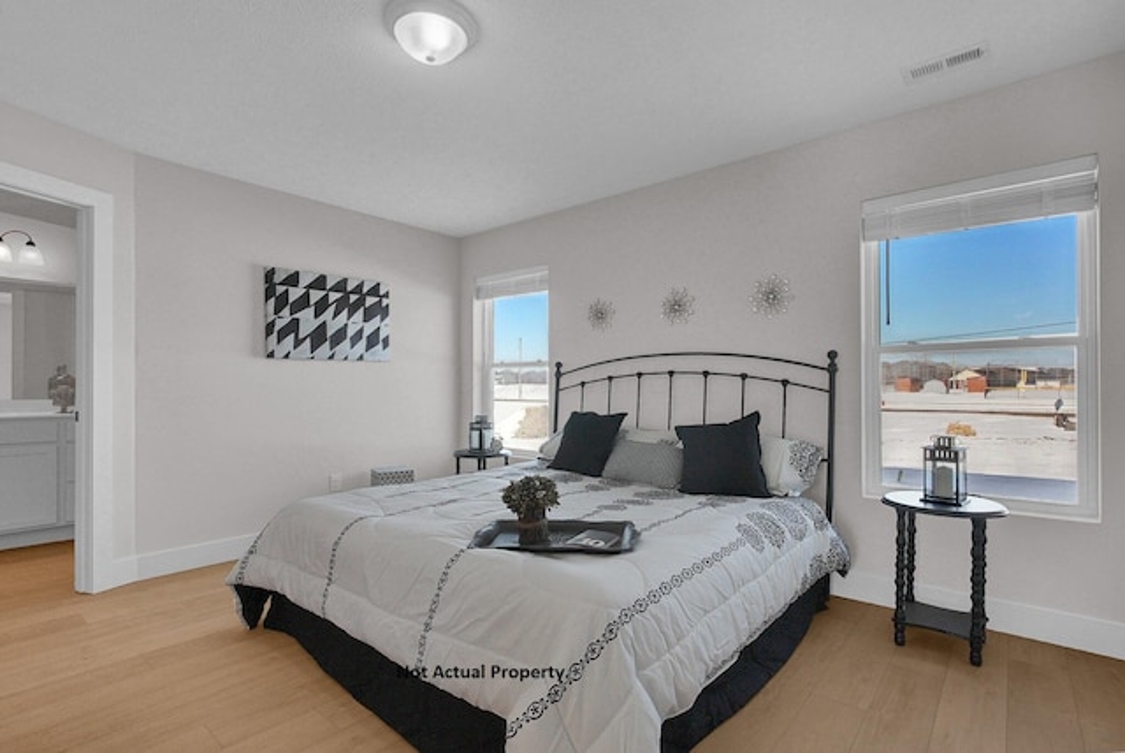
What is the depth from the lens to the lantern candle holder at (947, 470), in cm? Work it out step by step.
Opposite edges: (944, 434), (944, 505)
Real span across the line of sight ≈ 30.1 cm
Span in the image = 505 - 434 = 71 px
Focal length ≈ 560 px
Depth = focal length · real span / span in the image = 560 · 30.1 / 71 = 237.4 cm
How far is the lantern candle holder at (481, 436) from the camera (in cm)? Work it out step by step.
Opposite edges: (481, 414), (481, 452)
Real span across the line of sight ≈ 29.8 cm
Span in the image = 452 - 414 = 38 px
Depth = focal length · real span / span in the image = 560 · 29.8 / 38 = 439.2 cm
